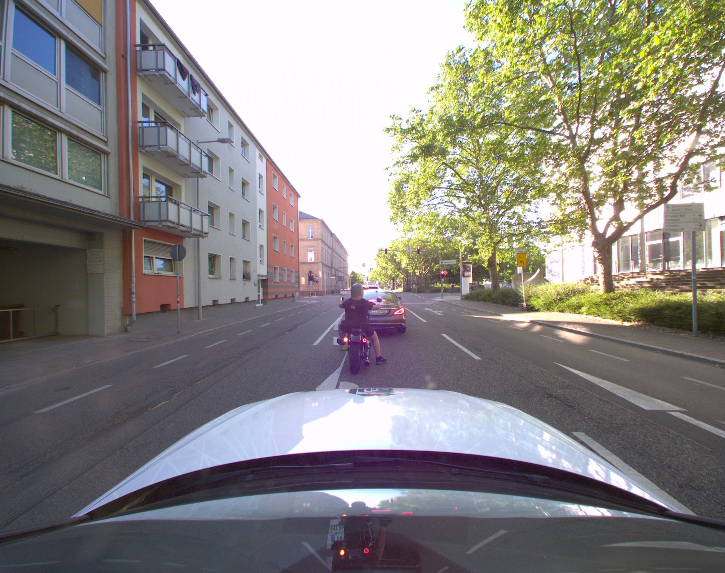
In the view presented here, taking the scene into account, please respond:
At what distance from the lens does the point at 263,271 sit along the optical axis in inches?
845

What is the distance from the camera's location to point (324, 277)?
51395 millimetres

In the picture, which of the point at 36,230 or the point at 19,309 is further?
the point at 19,309

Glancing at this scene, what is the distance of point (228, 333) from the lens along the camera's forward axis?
9.74 m

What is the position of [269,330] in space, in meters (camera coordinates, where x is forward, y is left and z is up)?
(10.41, 3.77, -1.72)

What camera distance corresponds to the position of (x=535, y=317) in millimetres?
12004

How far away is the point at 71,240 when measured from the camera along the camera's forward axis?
27.5 feet

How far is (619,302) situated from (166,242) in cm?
1788

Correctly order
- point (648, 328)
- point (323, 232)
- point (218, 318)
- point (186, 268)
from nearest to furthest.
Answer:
point (648, 328) < point (186, 268) < point (218, 318) < point (323, 232)

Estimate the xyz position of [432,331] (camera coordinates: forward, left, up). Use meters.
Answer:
(9.02, -2.15, -1.53)

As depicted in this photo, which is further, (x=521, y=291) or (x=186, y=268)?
(x=521, y=291)

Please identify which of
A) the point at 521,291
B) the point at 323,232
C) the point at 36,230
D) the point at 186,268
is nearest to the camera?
the point at 36,230

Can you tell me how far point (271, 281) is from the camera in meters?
23.0

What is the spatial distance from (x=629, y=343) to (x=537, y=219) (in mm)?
14700

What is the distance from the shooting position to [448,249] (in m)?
51.0

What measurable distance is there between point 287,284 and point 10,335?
19183mm

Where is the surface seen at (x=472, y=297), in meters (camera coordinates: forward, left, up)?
(24.17, -9.38, -1.13)

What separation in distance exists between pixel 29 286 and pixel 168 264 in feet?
13.2

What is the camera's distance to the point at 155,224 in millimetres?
10026

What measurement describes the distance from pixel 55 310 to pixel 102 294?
1717 millimetres

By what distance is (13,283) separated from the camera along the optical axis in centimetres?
910

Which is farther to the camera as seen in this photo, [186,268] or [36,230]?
[186,268]

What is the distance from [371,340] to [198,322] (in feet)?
34.7
